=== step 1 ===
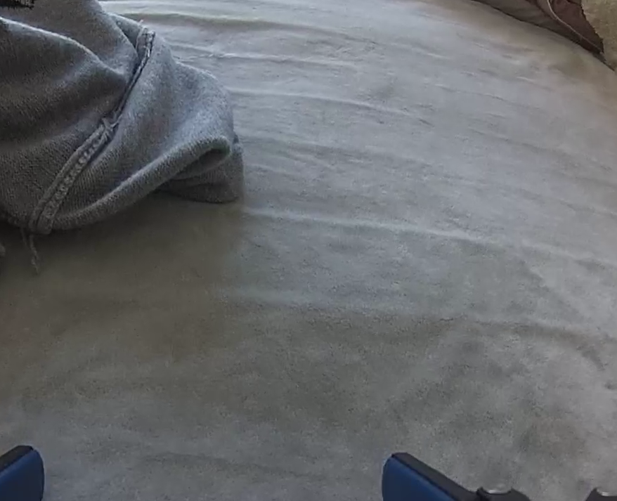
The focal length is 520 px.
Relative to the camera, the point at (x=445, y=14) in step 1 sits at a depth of 54.2 centimeters.
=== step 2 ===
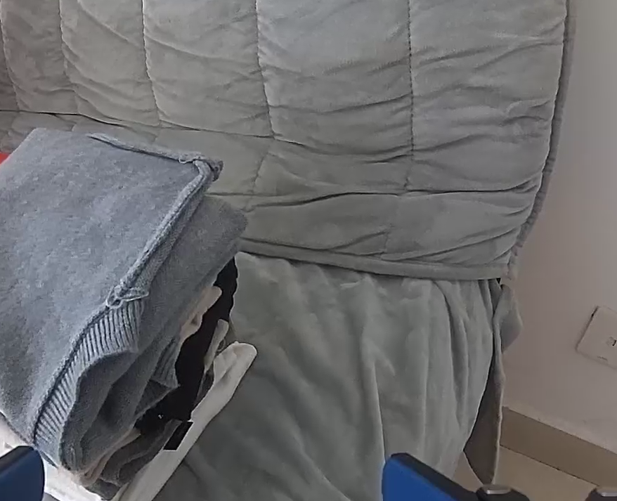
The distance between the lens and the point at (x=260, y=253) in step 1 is 21.4 centimeters.
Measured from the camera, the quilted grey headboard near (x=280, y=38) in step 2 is 43.3 centimeters away.
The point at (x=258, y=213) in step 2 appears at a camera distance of 47.4 centimeters.
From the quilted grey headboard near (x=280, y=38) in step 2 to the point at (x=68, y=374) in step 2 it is 34.0 centimeters.
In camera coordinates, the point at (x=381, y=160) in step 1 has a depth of 28.8 centimeters.
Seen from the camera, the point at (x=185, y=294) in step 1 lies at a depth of 19.1 centimeters.
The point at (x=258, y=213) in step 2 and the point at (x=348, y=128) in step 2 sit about 11.2 centimeters from each other.
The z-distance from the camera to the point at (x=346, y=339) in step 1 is 19.3 centimeters.
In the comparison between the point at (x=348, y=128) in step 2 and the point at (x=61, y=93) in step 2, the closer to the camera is the point at (x=348, y=128) in step 2.
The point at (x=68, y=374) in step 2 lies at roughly 20.7 centimeters from the camera.
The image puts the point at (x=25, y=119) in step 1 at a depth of 17.9 centimeters.
